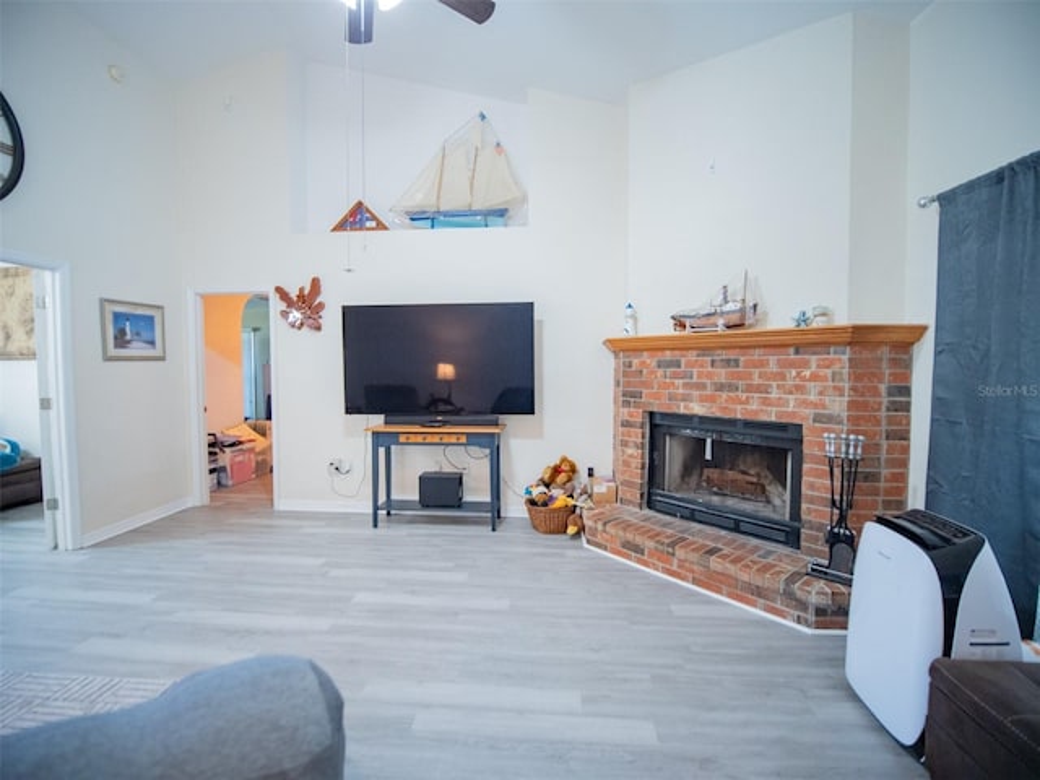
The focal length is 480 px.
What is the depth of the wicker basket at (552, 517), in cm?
348.4
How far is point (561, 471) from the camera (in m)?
3.76
